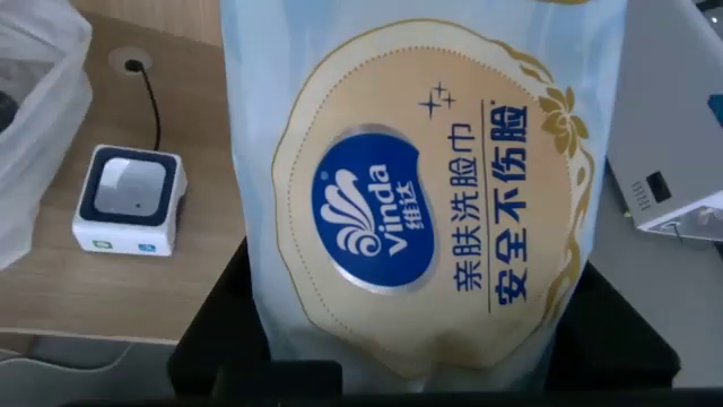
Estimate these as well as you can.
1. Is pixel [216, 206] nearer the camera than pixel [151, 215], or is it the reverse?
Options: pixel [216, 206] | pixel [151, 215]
pixel [151, 215]
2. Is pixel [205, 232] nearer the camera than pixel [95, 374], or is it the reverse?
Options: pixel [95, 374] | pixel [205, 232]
pixel [205, 232]
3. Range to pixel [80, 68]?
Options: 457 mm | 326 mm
457 mm
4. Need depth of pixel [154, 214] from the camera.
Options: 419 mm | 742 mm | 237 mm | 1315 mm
419 mm
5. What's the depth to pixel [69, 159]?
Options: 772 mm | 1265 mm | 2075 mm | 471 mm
471 mm
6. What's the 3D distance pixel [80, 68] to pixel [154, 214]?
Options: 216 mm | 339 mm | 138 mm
216 mm
